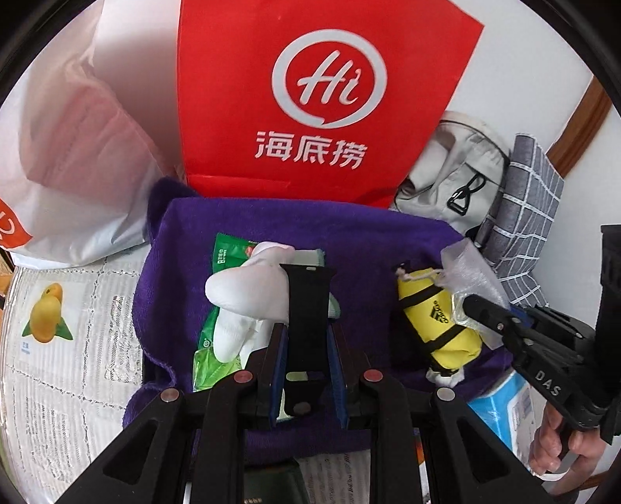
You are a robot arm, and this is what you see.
the spot at pixel x=335, y=265 depth estimate	235 mm
more distant of the black watch strap at x=309, y=306 / the red paper bag at x=321, y=95	the red paper bag
the white sock at x=247, y=294/the beige bag at x=455, y=173 closer to camera	the white sock
sensor-to-spot at pixel x=454, y=241 distance	261 mm
the green tissue pack at x=207, y=371 distance from viewpoint	127 mm
the spot at pixel x=233, y=174 camera range	205 mm
the yellow pouch at x=439, y=322 depth (from camera)	198 mm
estimated depth of the purple towel at x=349, y=240	255 mm
